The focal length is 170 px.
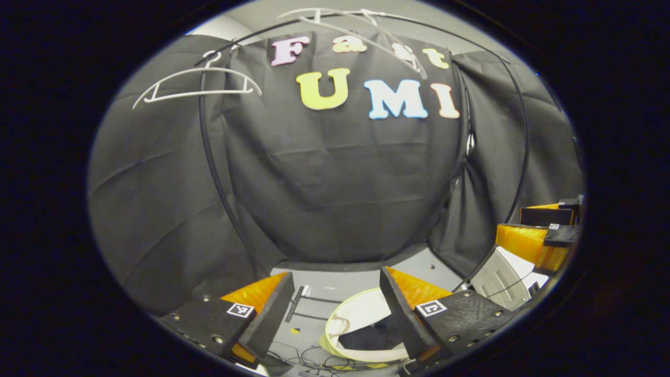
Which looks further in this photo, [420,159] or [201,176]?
[420,159]

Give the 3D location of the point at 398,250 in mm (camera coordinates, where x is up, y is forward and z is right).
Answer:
(-452, 1006, 429)

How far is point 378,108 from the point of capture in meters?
0.86

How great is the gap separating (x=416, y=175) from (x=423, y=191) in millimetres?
126

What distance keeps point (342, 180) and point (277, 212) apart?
451 millimetres

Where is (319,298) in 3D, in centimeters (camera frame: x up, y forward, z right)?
(-70.0, 78.0, -8.6)

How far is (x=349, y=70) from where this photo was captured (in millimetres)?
768

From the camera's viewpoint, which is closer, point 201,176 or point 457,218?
point 201,176

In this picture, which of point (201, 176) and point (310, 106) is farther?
point (310, 106)

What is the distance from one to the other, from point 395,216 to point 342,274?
0.53m

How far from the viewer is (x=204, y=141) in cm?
32.4

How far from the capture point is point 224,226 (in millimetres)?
778

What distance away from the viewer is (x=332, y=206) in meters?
0.96

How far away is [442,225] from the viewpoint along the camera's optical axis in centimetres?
94.9

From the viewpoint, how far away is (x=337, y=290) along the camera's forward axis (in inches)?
32.13

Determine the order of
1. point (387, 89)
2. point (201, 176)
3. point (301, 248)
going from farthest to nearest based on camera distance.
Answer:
point (301, 248) → point (387, 89) → point (201, 176)

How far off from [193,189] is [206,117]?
1.643 feet

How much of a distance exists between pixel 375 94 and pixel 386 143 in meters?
0.36

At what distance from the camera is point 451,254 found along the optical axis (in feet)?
2.85

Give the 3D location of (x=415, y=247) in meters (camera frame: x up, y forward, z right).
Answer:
(-0.452, 1.028, 0.578)

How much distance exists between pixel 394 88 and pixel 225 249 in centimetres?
148.1

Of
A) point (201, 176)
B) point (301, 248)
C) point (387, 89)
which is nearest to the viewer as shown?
point (201, 176)

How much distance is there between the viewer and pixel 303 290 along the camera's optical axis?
835 millimetres
